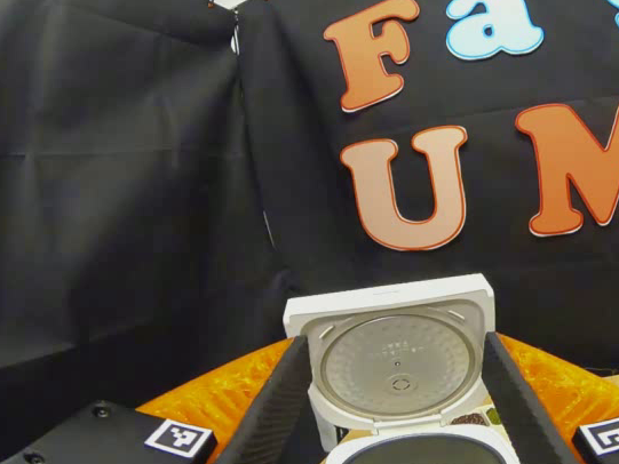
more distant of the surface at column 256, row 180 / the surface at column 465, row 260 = the surface at column 256, row 180
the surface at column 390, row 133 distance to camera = 83.2 centimeters
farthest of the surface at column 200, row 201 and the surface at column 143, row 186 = the surface at column 200, row 201
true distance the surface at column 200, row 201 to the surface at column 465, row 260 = 65.7 centimeters
